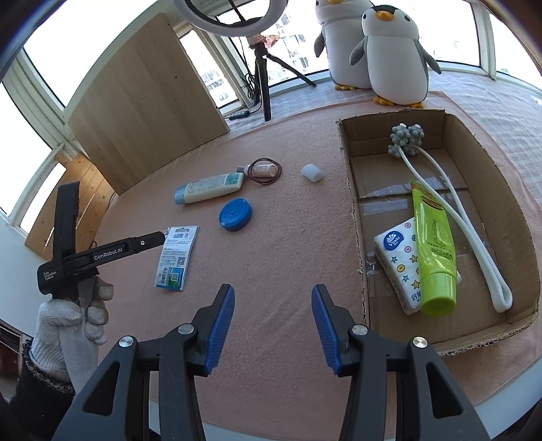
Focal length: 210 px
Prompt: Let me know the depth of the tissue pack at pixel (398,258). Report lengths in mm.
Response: about 149 millimeters

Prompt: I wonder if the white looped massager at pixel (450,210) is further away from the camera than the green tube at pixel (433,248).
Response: yes

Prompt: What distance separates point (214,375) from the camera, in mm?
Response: about 193 millimeters

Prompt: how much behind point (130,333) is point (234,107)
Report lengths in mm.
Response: about 268 millimeters

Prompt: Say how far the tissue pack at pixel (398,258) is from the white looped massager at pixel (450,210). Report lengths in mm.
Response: about 89 millimeters

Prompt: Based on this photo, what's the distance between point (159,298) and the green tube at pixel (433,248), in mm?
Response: about 354 millimeters

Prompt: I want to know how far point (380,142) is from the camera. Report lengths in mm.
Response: about 235 millimeters

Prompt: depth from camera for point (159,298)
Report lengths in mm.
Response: about 287 millimeters

